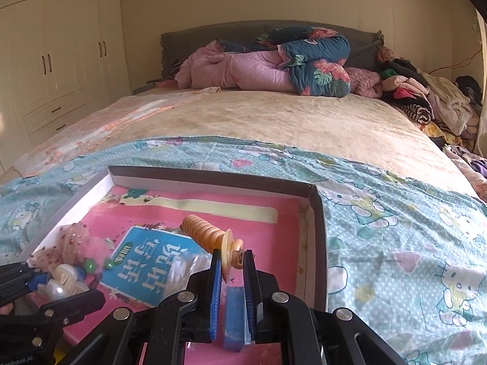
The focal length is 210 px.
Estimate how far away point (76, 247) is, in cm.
15.4
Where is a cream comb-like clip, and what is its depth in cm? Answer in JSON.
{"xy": [206, 235], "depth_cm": 13.8}
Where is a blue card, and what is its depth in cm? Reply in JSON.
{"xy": [145, 254], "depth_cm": 19.5}
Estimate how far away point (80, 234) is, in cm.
16.1
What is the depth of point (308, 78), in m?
0.854
